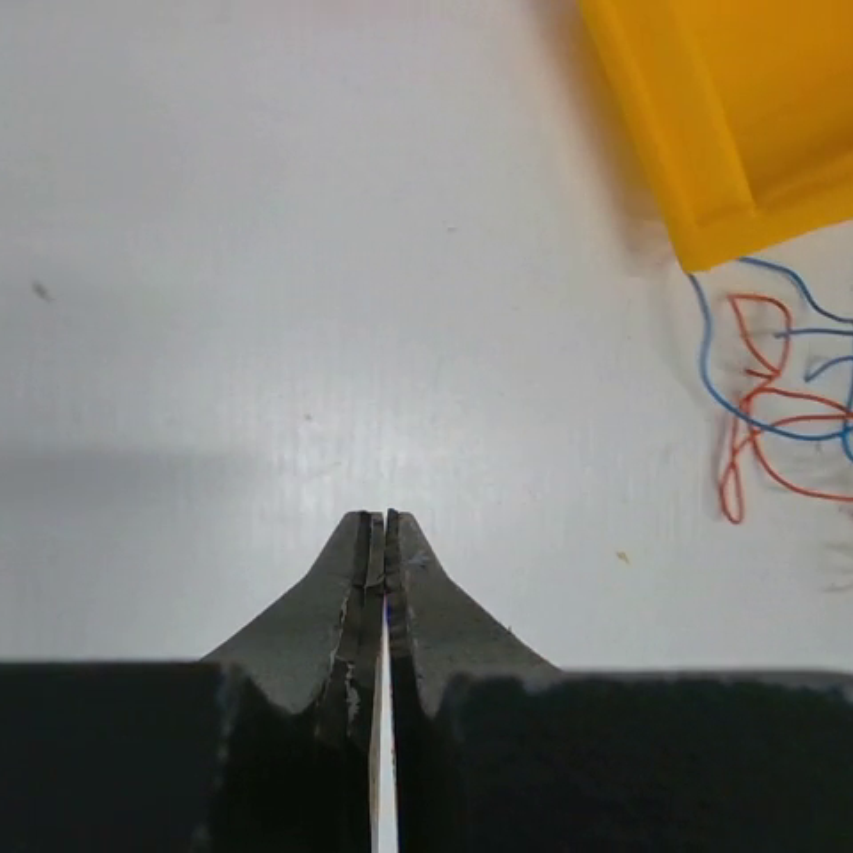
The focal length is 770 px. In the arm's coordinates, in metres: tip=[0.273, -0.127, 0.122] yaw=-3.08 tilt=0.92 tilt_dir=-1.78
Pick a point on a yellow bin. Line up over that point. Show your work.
Yellow bin: pixel (805, 105)
Where the gripper would land: (273, 494)
Gap right in the image ≈ 0.219 m
Gap up in the image ≈ 0.156 m
Image right, in the arm's axes = (cos(yaw), sin(yaw)) = (cos(-3.08), sin(-3.08)) = (-0.998, -0.062)
Image up, in the arm's axes = (-sin(yaw), cos(yaw)) = (0.062, -0.998)
Move = gap right × image right + gap up × image up = 0.219 × (-0.998, -0.062) + 0.156 × (0.062, -0.998) = (-0.209, -0.169) m
New position = tip + move = (0.273, -0.127) + (-0.209, -0.169) = (0.064, -0.296) m
Distance to move = √((-0.209)² + (-0.169)²) = 0.269 m
Already lined up (within 0.02 m)? 0.269 ≥ 0.02, so no
